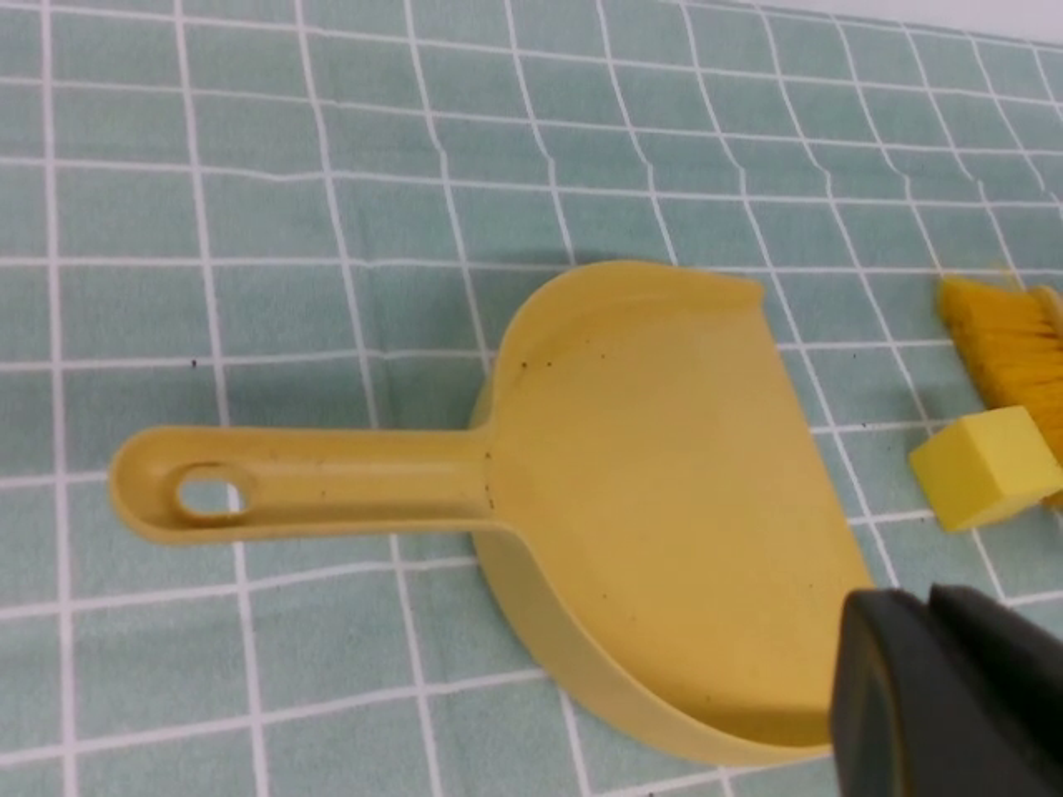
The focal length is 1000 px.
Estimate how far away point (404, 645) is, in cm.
34.8
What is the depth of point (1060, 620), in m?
0.456
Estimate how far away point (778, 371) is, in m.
0.476
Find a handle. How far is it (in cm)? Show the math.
Location: (308, 482)
Endpoints: (110, 485), (485, 485)
Size in pixels = 485 - 110 = 375 px
Physical size ~ 11.5 cm
Depth = focal length * physical size / size in pixels = 1000 * 11.5 / 375 = 30.7 cm
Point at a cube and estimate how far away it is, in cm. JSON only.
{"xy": [987, 465], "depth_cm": 43.8}
